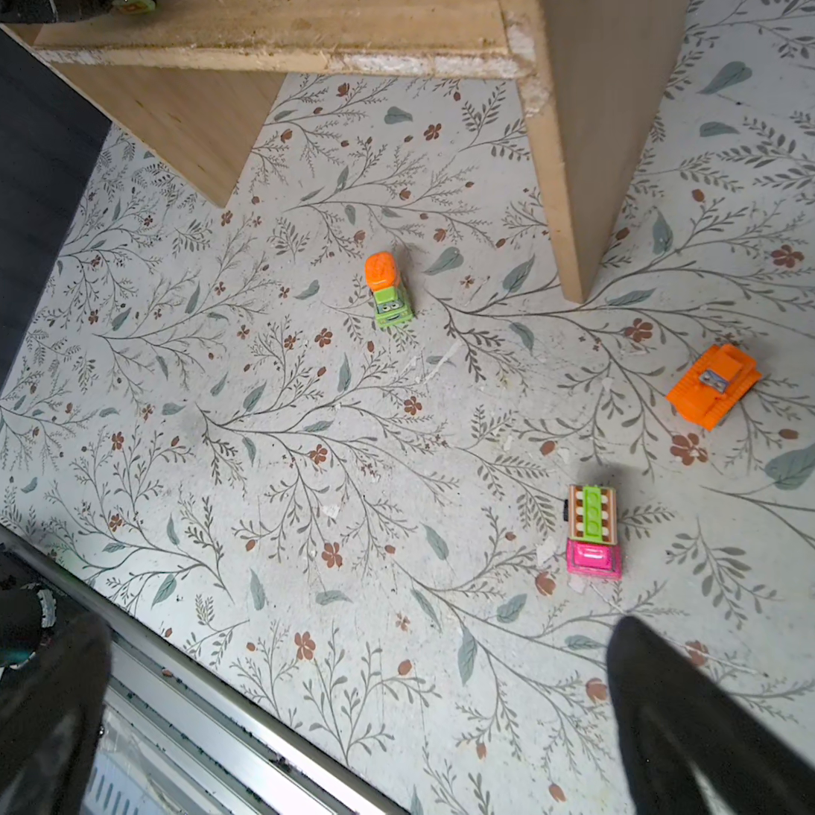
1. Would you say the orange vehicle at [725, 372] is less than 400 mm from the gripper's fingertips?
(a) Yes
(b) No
a
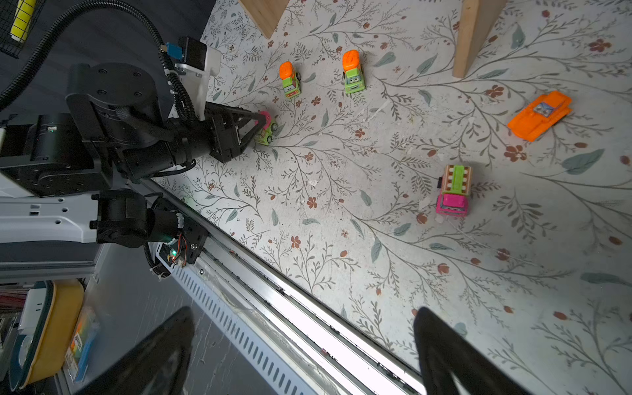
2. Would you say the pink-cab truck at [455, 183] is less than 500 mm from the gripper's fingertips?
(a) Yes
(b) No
a
